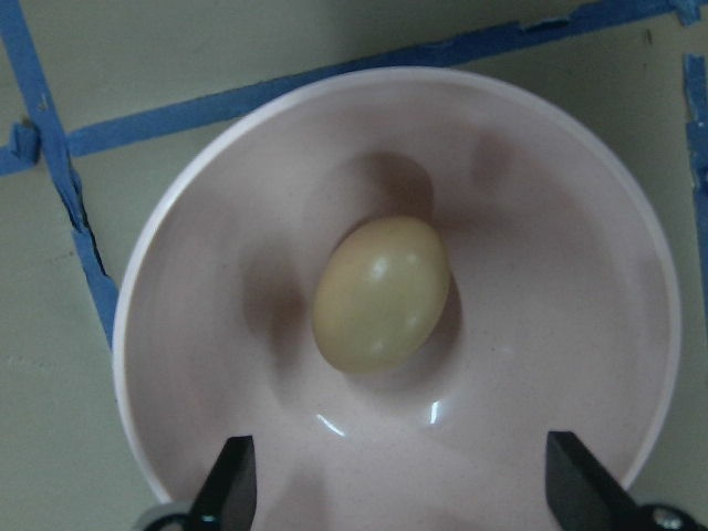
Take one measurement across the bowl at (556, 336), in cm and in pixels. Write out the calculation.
True size ~ 15.1 cm
Edge pixels: (119, 300), (677, 297)
Apparent size = sqrt((677 - 119)**2 + (300 - 297)**2) = 558 px
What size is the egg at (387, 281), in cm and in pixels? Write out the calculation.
True size ~ 5.8 cm
Edge pixels: (343, 370), (419, 219)
Apparent size = sqrt((419 - 343)**2 + (370 - 219)**2) = 169 px
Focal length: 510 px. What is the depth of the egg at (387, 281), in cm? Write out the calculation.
Distance from the camera = focal length * true size / apparent size = 510 * 5.8 / 169 = 17.5 cm
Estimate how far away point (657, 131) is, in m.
0.197
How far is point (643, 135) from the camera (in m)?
0.197
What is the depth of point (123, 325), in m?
0.132
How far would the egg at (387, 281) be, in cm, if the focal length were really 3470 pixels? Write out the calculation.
Distance from the camera = focal length * true size / apparent size = 3470 * 5.8 / 169 = 119.1 cm
